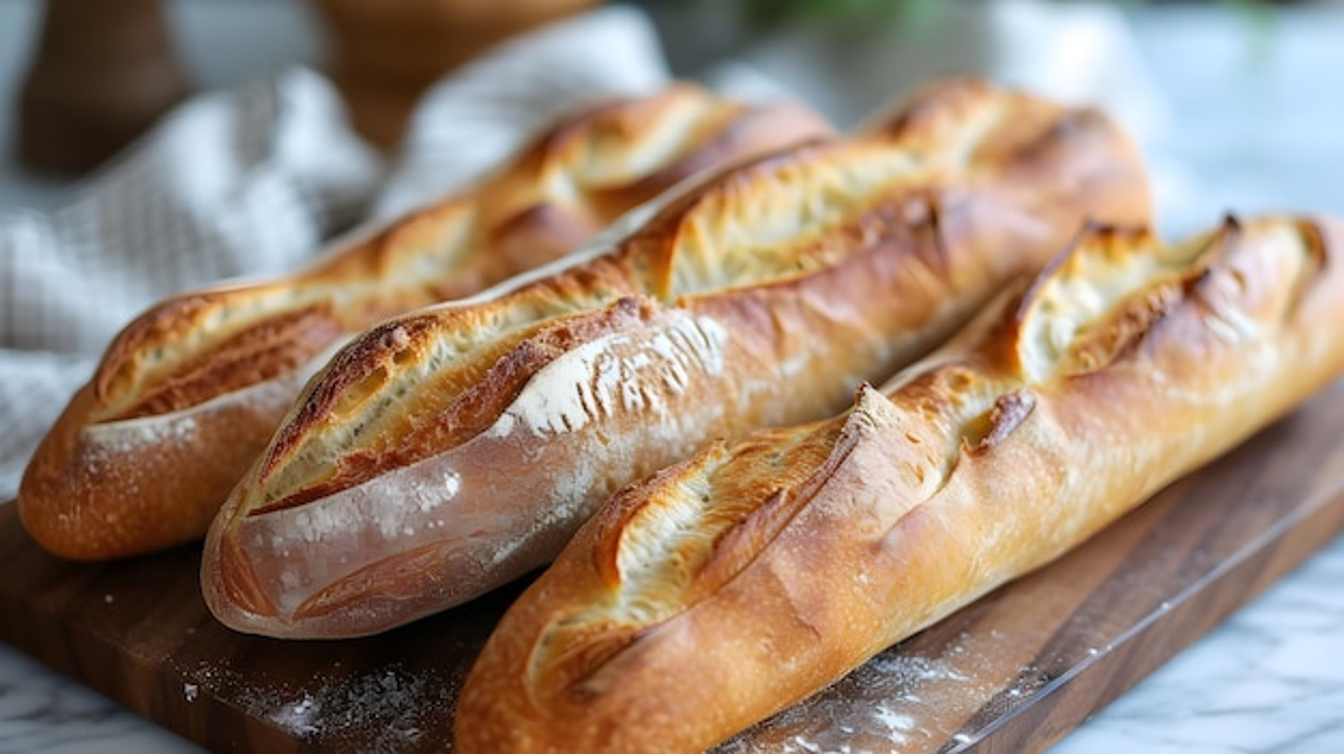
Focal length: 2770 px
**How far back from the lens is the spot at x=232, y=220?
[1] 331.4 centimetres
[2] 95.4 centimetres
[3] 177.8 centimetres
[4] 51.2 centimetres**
2

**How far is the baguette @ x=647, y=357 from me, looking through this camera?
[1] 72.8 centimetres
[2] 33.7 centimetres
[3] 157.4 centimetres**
1

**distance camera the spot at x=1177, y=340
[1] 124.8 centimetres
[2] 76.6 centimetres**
2

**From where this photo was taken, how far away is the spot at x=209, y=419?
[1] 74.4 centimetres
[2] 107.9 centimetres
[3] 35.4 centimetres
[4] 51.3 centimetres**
1

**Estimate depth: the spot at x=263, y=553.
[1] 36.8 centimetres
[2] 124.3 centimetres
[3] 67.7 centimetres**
3

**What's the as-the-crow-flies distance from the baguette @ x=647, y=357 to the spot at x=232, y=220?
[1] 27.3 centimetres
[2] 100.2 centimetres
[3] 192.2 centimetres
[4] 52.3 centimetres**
1

